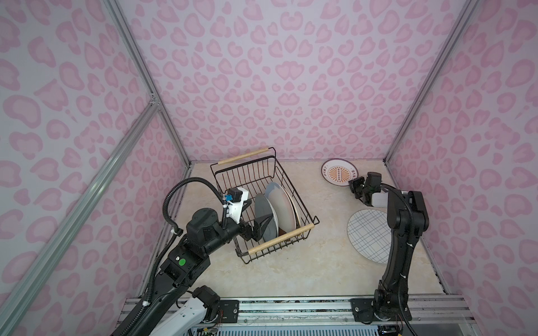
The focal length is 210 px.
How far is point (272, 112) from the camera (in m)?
1.031
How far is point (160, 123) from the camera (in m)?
0.999
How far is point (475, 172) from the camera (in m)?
0.733
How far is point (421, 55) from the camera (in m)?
0.835
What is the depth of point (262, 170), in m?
1.091
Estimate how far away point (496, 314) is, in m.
0.660
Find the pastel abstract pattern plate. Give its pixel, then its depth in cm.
(287, 219), 84.1 cm
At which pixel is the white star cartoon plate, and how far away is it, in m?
(295, 210), 0.785 m
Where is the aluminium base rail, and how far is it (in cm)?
(306, 311), 76.1 cm
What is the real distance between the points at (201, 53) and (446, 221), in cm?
119.3
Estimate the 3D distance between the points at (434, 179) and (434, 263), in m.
0.361
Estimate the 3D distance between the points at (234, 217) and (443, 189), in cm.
86.8
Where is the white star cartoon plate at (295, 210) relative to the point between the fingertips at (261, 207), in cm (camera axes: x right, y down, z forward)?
11.8, 2.8, 13.6
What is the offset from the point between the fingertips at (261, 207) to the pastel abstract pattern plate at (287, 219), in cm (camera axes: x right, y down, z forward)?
8.9, 7.2, 19.2
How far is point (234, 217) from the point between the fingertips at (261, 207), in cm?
10.9
